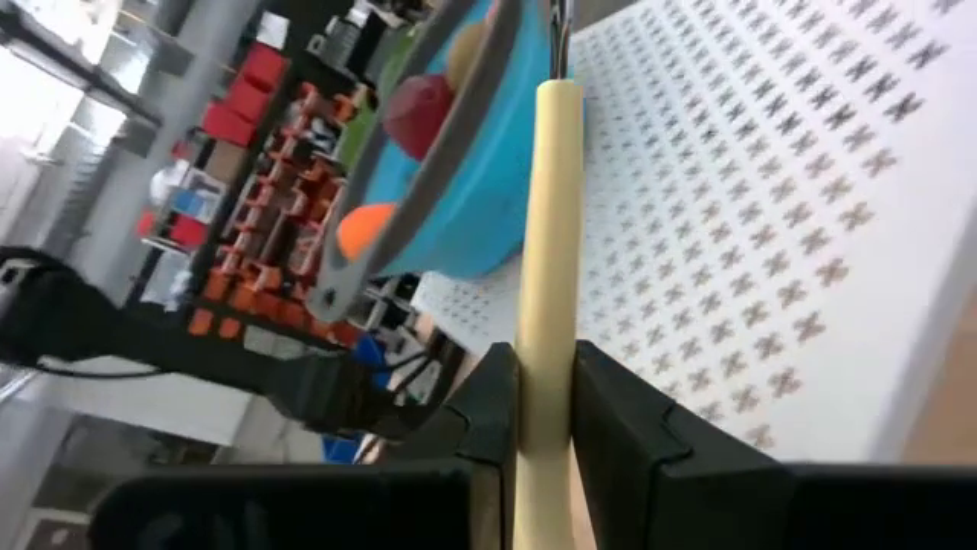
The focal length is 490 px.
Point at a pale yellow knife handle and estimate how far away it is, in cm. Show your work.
Position in the image: (554, 226)
Edge pixels: (519, 313), (574, 315)
Span in pixels = √((574 − 519)² + (315 − 313)²) = 55 px
True span ≈ 1.1 cm
Depth = focal length × true span / span in pixels = 490 × 1.1 / 55 = 9.8 cm
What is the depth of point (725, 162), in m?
0.173
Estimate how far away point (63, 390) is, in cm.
401.5
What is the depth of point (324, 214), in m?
2.028
